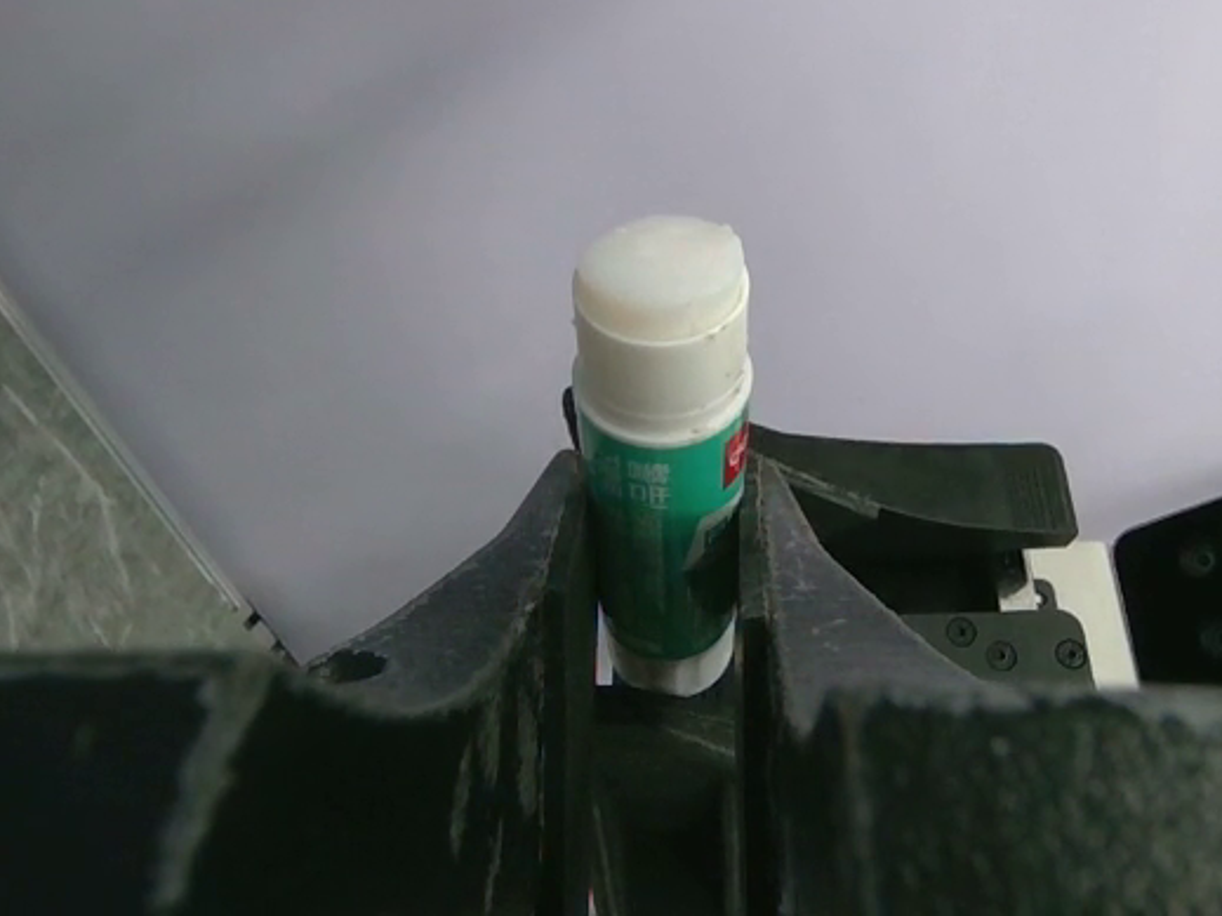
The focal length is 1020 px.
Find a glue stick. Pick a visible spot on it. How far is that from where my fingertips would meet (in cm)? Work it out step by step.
Where the fingertips would meet: at (680, 476), depth ≈ 14.9 cm
Glue stick: at (660, 279), depth ≈ 9.7 cm
Ahead = object depth − fingertip depth = 9.7 − 14.9 = -5.2 cm
Right of the fingertips ≈ 0.0 cm
Down from the fingertips ≈ -2.5 cm
Distance = √(ahead² + right² + down²) = √((-5.2)² + 0.0² + (-2.5)²) = 5.8 cm
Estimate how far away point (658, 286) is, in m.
0.097
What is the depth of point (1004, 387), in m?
0.777
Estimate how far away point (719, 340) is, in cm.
10.0
